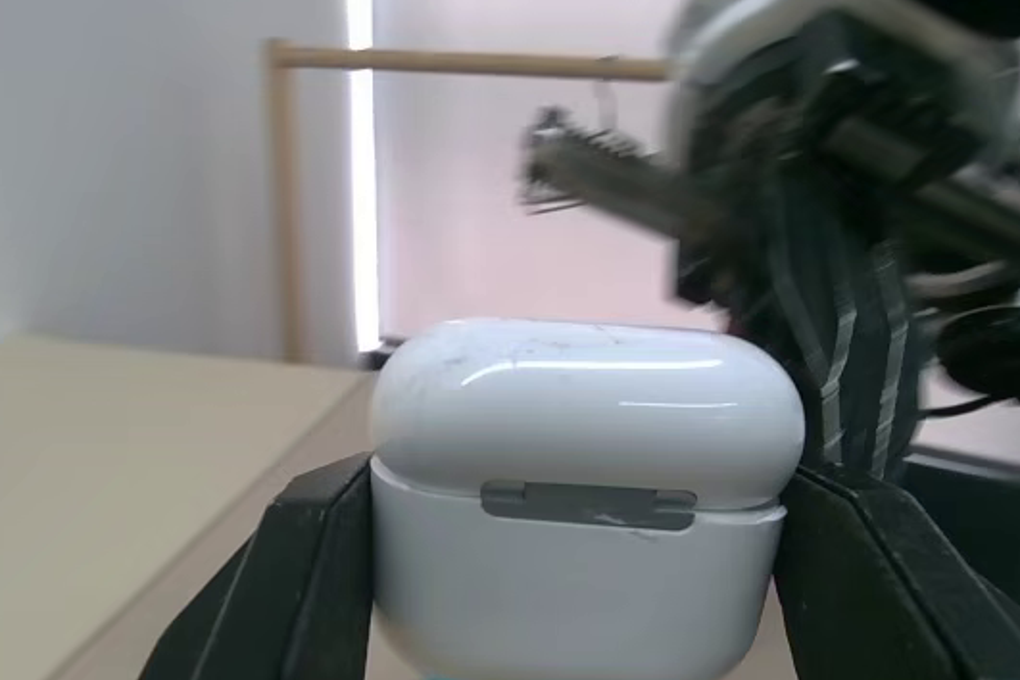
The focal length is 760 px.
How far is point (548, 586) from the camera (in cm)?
8.8
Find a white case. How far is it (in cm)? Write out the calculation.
Position in the image: (540, 569)
Edge pixels: (373, 495), (781, 523)
Span in pixels = √((781 − 373)² + (523 − 495)²) = 409 px
Physical span ≈ 4.8 cm
Depth = focal length × physical span ÷ span in pixels = 760 × 4.8 ÷ 409 = 8.9 cm
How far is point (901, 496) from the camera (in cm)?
8.0
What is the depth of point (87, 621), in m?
0.439
